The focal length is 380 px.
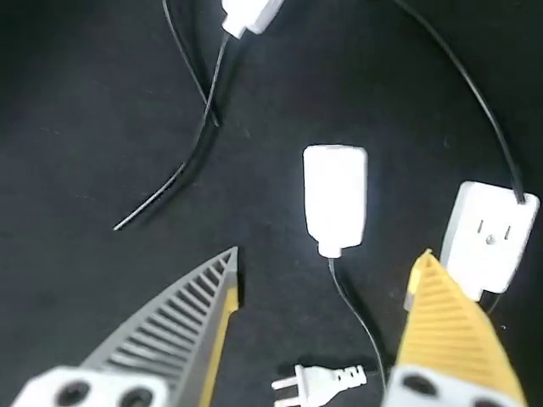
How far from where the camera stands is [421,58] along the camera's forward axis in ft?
0.63

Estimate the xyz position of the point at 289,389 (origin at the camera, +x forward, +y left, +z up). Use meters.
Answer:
(0.225, -0.016, -0.111)

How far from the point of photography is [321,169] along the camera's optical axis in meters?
0.18

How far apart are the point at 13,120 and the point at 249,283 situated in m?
0.18

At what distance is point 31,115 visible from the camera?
0.24m

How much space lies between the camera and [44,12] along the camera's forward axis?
0.755 feet

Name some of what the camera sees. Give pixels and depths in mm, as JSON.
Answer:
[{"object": "white socket block", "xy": [335, 197], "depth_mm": 178}, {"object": "loose two-prong plug", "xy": [318, 382], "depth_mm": 220}]

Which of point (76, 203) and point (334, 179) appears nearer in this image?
point (334, 179)

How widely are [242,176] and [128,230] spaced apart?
0.257 feet

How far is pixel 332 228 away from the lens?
0.599ft

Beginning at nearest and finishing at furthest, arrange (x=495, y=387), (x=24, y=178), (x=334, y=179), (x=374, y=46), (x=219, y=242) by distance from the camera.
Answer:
(x=495, y=387)
(x=334, y=179)
(x=374, y=46)
(x=219, y=242)
(x=24, y=178)

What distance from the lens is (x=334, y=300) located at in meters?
0.21

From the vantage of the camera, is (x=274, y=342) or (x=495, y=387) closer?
(x=495, y=387)

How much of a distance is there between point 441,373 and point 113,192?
207mm

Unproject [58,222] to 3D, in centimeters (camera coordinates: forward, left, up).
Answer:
(24.3, 12.8, -1.5)

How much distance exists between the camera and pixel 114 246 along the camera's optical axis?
237 millimetres

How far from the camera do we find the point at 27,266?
252 mm

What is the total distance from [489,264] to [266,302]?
115 millimetres
